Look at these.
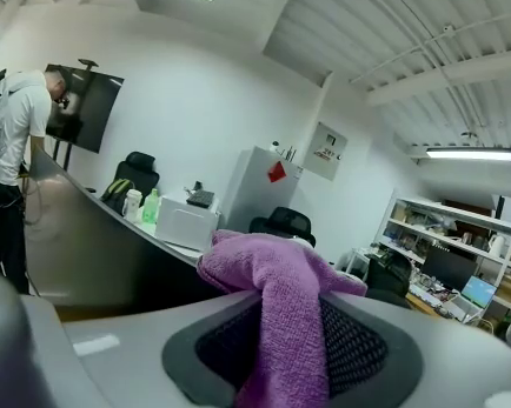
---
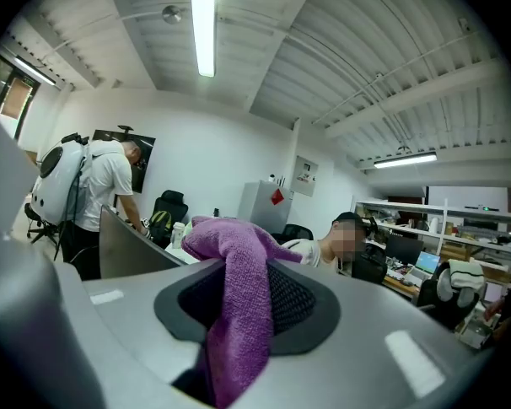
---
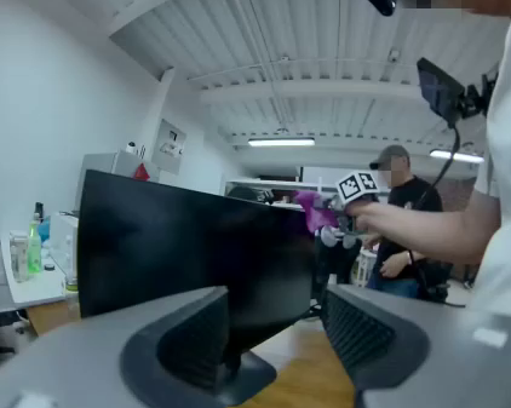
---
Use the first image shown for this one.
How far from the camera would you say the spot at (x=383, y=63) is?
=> The spot at (x=383, y=63) sits about 1.17 m away.
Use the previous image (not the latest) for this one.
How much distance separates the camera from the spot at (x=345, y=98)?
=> Estimated at 1.15 m.
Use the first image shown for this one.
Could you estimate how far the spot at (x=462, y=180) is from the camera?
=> It's 1.55 m away.
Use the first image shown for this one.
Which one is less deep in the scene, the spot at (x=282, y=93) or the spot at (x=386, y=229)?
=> Looks like the spot at (x=282, y=93).
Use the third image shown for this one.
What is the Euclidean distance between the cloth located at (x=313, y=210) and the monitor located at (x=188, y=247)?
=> Best guess: 0.38 m.
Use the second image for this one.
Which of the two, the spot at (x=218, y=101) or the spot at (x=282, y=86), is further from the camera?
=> The spot at (x=218, y=101) is further away.
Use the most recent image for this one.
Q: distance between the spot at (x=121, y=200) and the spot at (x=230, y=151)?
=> Approximately 3.82 m.
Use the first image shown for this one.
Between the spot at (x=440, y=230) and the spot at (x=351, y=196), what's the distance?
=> Somewhere around 1.43 m.
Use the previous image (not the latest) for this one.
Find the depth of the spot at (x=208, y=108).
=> Somewhere near 1.59 m.
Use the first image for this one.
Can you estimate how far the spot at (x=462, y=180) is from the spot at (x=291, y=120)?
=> Somewhere around 2.75 m.
